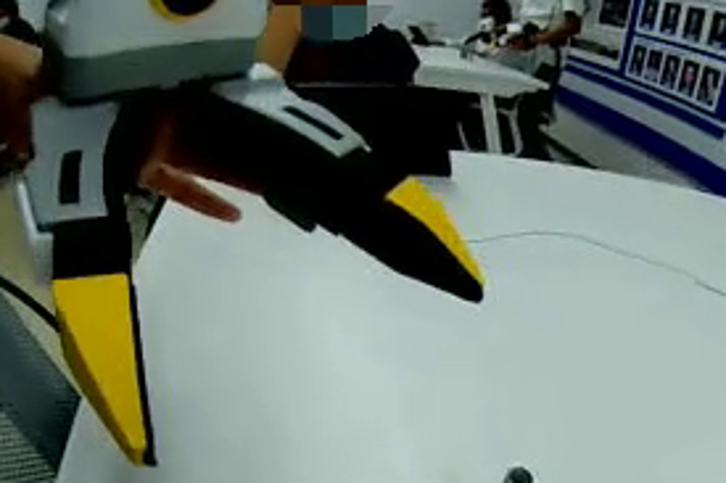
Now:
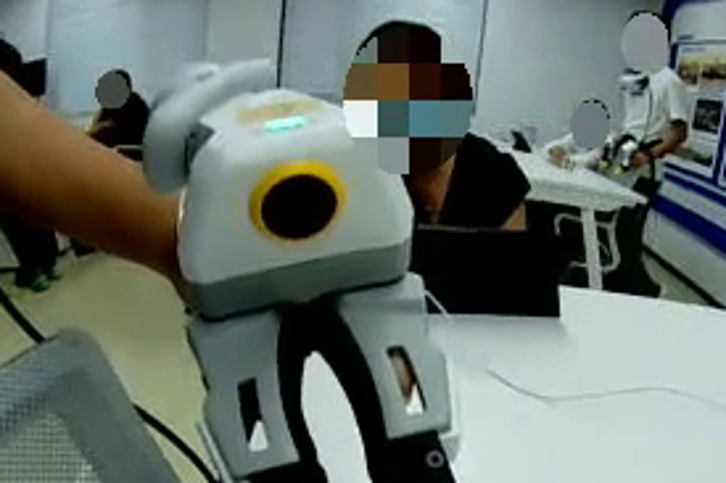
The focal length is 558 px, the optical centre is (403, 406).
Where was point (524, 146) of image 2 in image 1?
[422, 40]
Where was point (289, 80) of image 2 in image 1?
out of view
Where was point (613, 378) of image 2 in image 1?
[511, 228]
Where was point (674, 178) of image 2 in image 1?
[577, 69]
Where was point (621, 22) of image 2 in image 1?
out of view
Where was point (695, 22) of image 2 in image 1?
out of view
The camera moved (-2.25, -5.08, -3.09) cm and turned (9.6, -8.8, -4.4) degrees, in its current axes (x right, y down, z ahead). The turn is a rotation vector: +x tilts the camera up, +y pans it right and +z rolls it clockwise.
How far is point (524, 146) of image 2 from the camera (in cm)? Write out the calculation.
Match in image 1: (422, 40)
Lens distortion: too large to triangulate
Depth by eye ≈ 326.5 cm
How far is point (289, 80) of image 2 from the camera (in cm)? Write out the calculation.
Match in image 1: out of view, so can't triangulate
Depth by eye ≈ 400.8 cm
